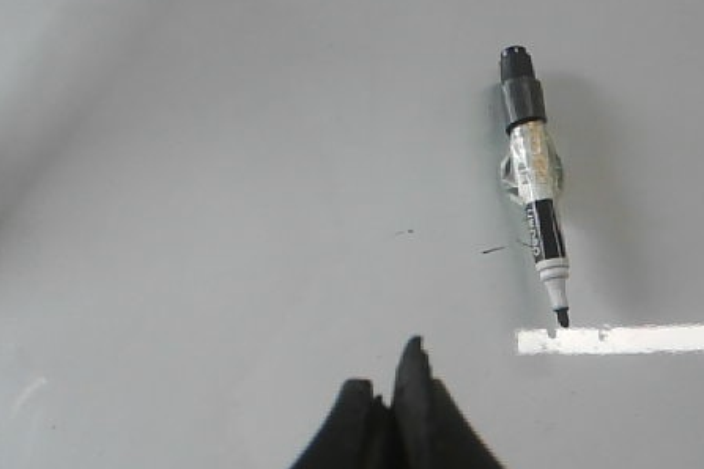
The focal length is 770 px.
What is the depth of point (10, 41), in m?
0.418
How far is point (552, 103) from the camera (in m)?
0.388
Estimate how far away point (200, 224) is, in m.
0.391
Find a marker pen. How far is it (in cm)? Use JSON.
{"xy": [536, 184], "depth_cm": 35.5}
